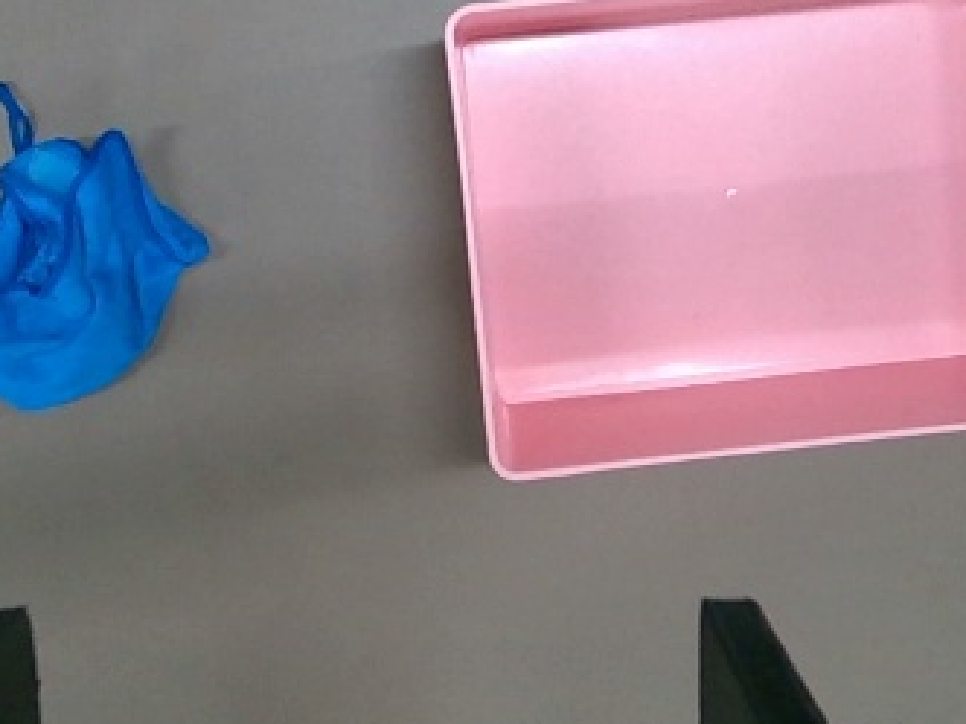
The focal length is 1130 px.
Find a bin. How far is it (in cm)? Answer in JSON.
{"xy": [781, 213], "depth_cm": 65.7}
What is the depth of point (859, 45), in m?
0.647
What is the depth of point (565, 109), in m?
0.650
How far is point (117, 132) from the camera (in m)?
0.634
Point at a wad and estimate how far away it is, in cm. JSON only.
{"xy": [65, 271], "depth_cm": 62.8}
